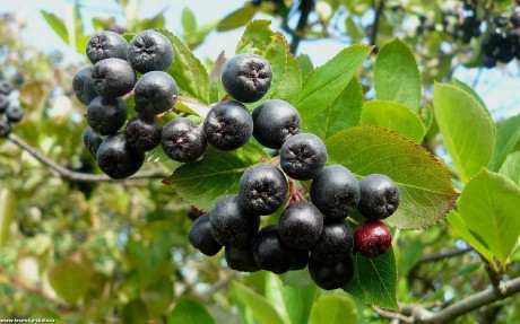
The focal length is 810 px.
Width of the glossy black berry at column 335, row 192 please. Report lengths in centimetres. Tell me briefly.
Answer:
Something like 1.0 centimeters.
Can you tell how far the glossy black berry at column 335, row 192 is from the camera? Report lengths in centimetres. Tell me briefly.
Answer:
Depth: 16.3 centimeters.
How far is it from the green leaf at column 401, row 169 over to the dark berry bunch at column 278, row 190? Report lengths in centimetres. Tell me briefly.
Answer:
About 2.9 centimeters apart.
